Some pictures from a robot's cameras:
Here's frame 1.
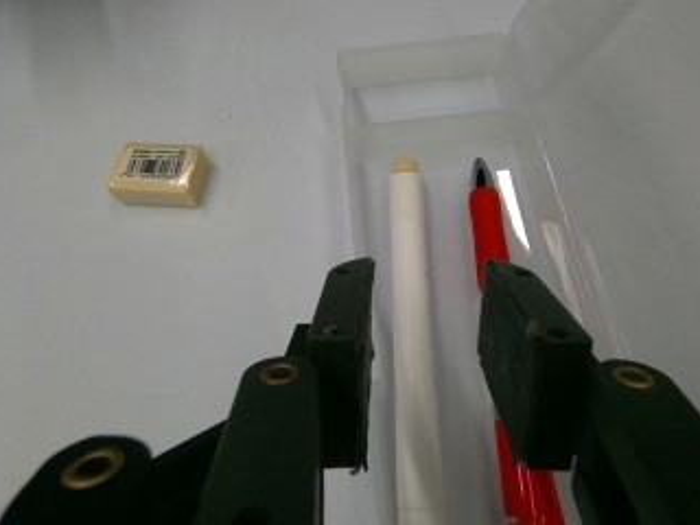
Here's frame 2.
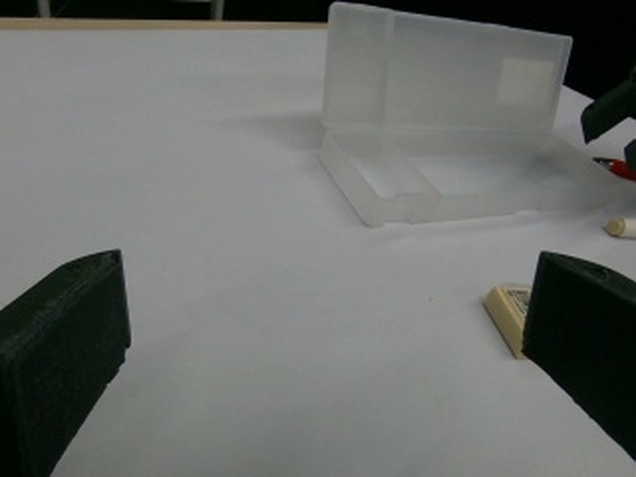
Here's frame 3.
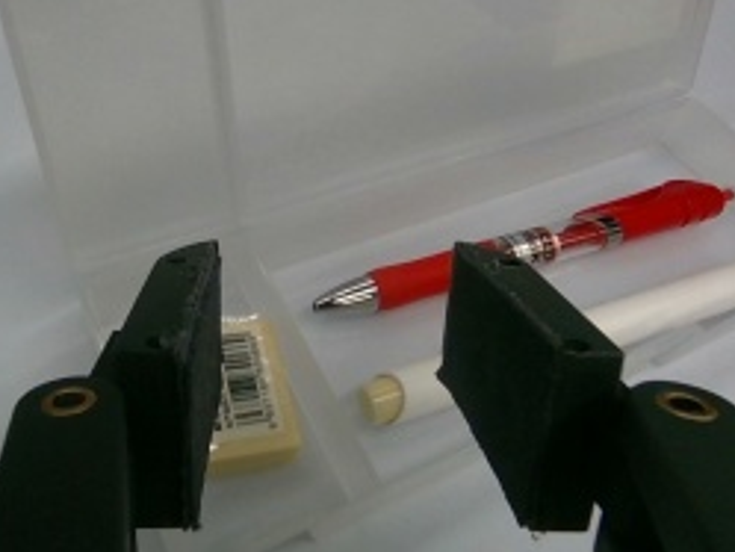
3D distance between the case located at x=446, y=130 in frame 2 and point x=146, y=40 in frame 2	10.5 inches.
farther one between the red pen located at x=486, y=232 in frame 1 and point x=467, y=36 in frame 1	Point x=467, y=36 in frame 1.
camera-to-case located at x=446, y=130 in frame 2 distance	12.5 inches.
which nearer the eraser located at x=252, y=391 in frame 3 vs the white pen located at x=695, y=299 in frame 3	The eraser.
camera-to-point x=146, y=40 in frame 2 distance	14.5 inches.
